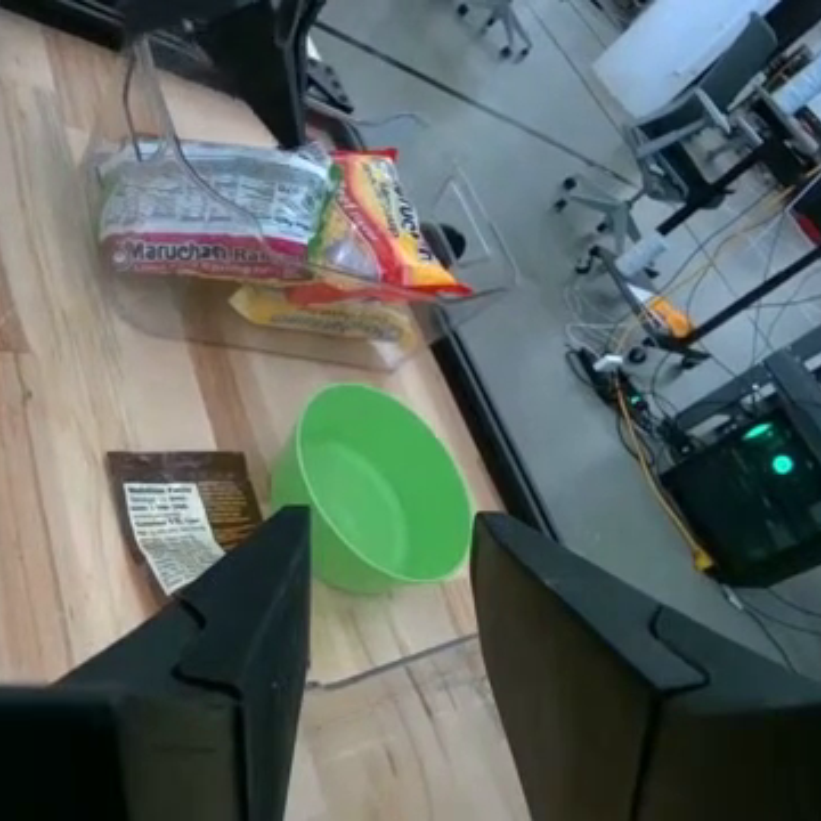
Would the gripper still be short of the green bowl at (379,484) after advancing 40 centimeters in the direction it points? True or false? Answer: false
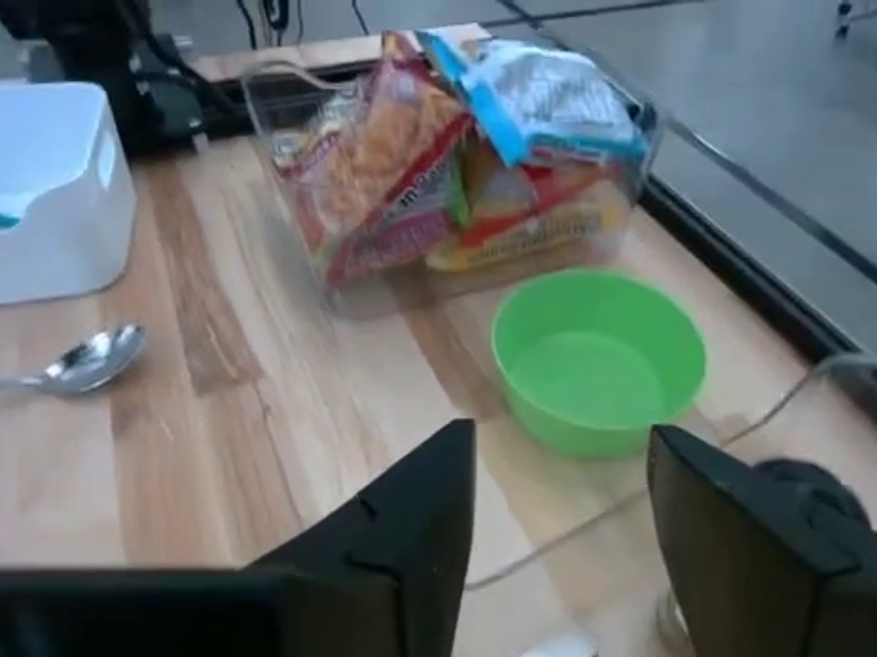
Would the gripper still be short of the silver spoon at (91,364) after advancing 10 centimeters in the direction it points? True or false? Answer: true
